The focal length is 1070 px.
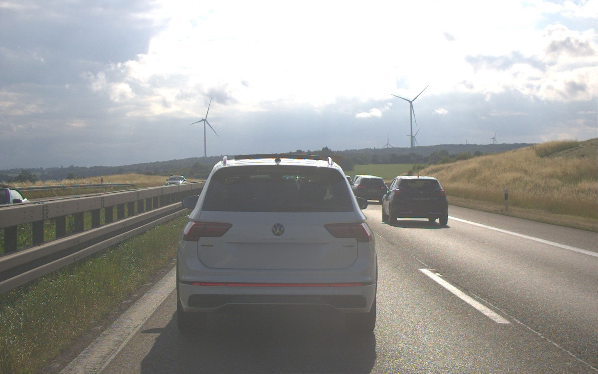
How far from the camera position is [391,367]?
8.37m

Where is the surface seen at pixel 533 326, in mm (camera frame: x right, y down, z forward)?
(2377, 1426, 10697)

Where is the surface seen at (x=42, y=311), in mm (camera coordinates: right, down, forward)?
(-2193, 1098, 9190)

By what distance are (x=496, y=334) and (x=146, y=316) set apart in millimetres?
3701

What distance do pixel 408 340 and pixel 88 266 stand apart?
493 centimetres

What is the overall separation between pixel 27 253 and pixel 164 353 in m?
2.88

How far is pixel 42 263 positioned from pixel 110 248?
3977 mm

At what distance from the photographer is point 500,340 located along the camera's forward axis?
9801 mm

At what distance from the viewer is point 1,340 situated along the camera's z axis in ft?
26.3

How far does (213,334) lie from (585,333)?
3.67 m

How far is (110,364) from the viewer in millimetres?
8536

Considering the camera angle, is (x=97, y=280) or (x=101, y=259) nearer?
(x=97, y=280)

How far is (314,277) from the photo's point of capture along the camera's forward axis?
9142 mm

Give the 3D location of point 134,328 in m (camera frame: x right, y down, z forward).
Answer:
(-1.59, 1.40, 10.41)

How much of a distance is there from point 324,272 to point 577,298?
5309 mm

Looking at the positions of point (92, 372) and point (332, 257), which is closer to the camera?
point (92, 372)

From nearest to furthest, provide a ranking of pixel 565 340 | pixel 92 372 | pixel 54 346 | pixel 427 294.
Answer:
pixel 92 372 < pixel 54 346 < pixel 565 340 < pixel 427 294

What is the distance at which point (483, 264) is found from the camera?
59.4 ft

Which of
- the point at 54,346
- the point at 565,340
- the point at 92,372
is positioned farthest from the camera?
the point at 565,340

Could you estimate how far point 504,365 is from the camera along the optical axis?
846 cm

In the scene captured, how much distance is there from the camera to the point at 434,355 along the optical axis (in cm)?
898

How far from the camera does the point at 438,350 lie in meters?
9.19

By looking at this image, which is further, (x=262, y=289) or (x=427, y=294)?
(x=427, y=294)
